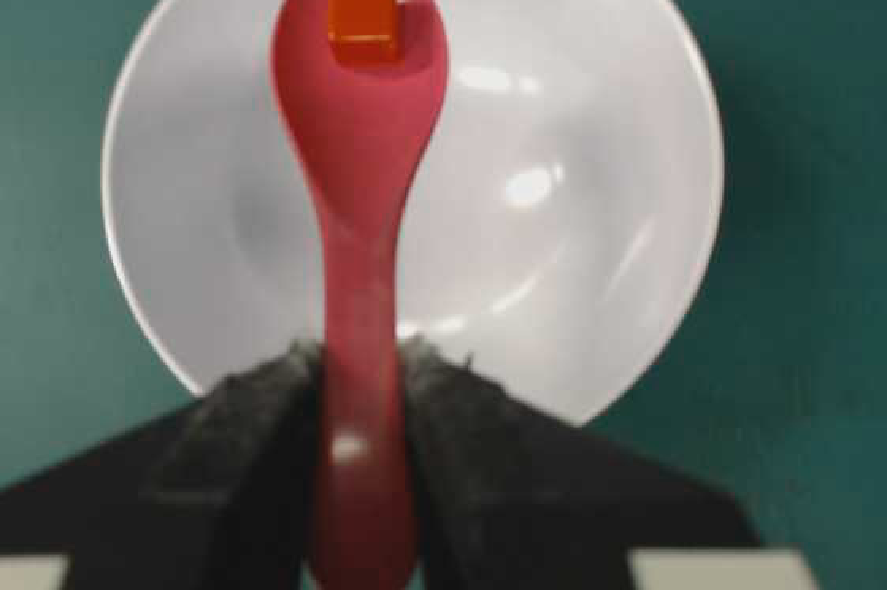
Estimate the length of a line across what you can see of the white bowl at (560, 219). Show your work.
Actual size ≈ 14.9 cm
Opposite edges: (103, 177), (721, 177)
Size in the image = 721 − 103 = 618 px
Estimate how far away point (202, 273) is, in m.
0.280
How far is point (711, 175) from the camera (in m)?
0.244
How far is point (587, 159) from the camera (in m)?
0.290
